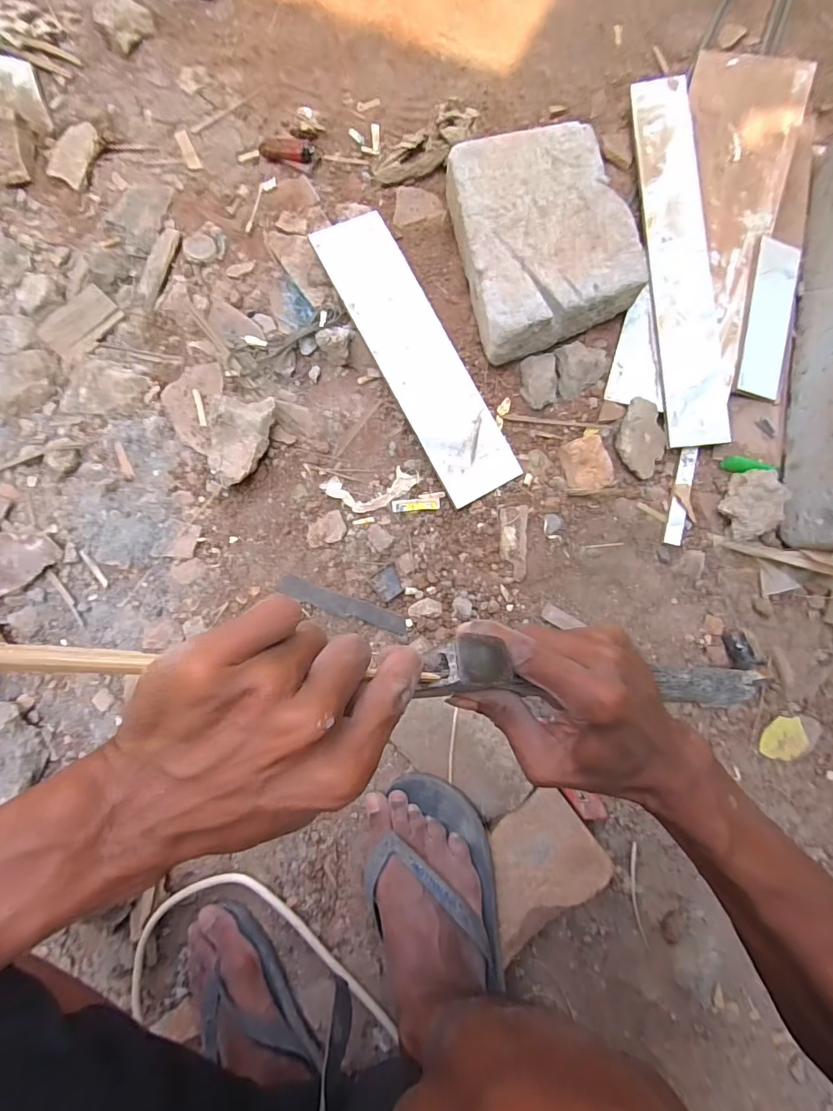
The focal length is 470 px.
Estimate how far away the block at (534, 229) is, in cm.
60.3
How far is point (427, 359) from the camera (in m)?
0.59
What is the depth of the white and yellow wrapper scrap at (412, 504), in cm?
59.6
